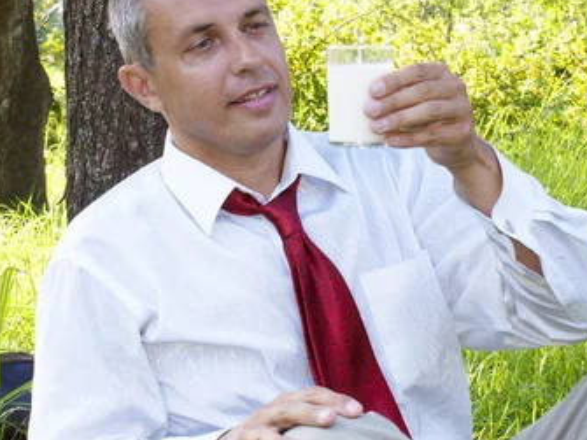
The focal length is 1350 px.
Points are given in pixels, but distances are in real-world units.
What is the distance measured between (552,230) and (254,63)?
66 cm

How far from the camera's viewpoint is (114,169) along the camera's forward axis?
13.3 feet

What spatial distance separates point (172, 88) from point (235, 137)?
18 centimetres

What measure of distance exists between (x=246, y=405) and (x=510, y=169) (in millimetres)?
674

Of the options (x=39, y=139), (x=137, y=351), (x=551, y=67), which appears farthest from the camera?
(x=551, y=67)

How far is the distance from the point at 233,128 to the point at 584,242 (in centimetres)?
71

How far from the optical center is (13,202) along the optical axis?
7076 mm

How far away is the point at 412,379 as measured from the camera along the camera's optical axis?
269 centimetres

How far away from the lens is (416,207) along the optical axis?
288 centimetres

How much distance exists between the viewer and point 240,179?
9.04 feet

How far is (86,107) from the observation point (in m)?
4.04

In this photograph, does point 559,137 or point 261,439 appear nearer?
point 261,439

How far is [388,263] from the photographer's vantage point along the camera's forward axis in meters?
2.79

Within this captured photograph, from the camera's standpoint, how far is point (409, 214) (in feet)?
9.41

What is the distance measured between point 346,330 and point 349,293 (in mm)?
80

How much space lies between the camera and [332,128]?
7.97 ft

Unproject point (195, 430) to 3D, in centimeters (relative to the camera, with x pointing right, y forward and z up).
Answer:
(-19, 257, -40)

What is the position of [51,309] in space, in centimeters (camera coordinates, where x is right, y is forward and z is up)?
(-45, 252, -17)

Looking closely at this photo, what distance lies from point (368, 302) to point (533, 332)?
339 mm

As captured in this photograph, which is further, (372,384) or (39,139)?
(39,139)

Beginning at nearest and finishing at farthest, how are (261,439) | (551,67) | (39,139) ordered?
(261,439)
(39,139)
(551,67)

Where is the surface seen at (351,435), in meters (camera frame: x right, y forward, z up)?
(0.09, 2.05, -0.33)

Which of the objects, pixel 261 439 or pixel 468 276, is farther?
pixel 468 276
